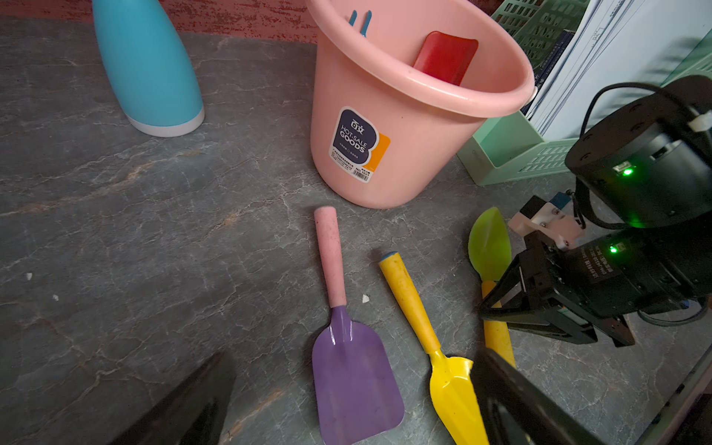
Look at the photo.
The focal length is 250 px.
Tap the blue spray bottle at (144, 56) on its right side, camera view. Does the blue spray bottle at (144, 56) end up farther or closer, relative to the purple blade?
farther
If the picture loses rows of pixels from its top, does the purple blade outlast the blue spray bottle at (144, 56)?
yes
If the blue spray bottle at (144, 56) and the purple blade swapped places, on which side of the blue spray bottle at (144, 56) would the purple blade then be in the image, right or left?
left
